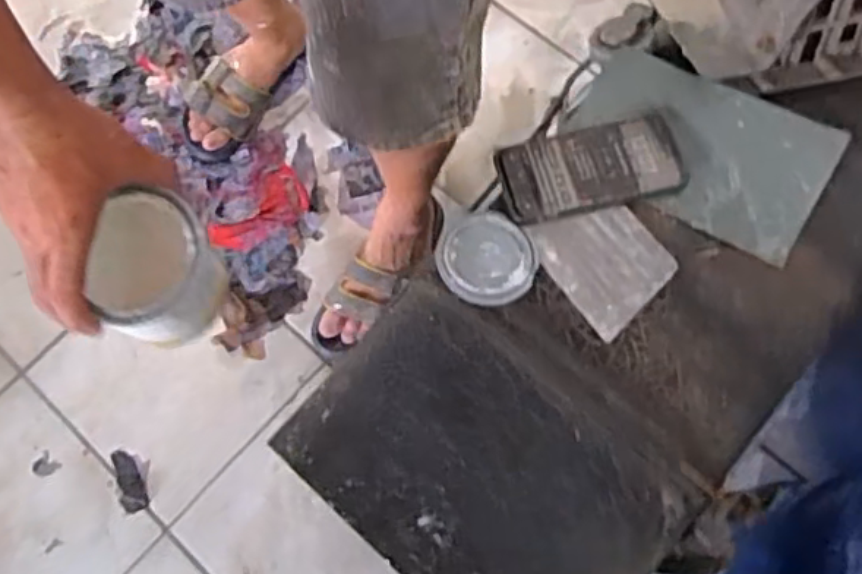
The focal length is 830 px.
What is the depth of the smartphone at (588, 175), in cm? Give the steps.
Edge pixels: (499, 188), (678, 150)
Real size parallel to the image plane: about 17.5 cm
Size in the image = sqrt((678 - 499)^2 + (188 - 150)^2) = 183 px
Depth = focal length * real size / size in the image = 830 * 17.5 / 183 = 79.4 cm
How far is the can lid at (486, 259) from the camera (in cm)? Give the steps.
Edge pixels: (434, 259), (539, 259)
Real size parallel to the image plane: about 9.8 cm
Size in the image = 539 - 434 = 105 px
Depth = focal length * real size / size in the image = 830 * 9.8 / 105 = 77.5 cm
